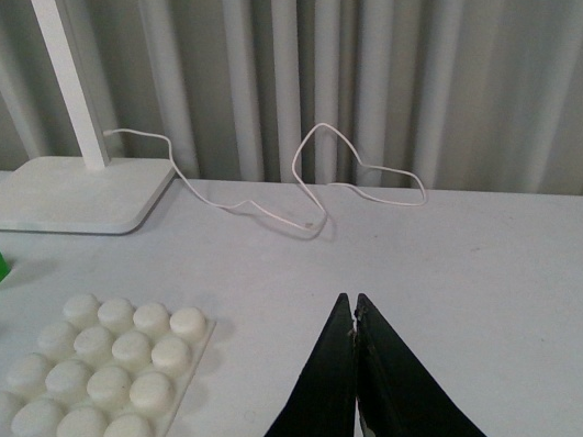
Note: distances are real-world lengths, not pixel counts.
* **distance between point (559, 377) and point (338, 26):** 0.403 m
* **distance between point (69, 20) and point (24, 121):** 0.201 m
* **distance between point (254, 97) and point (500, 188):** 0.362 m
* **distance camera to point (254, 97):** 0.562 m
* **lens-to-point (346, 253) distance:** 0.452 m
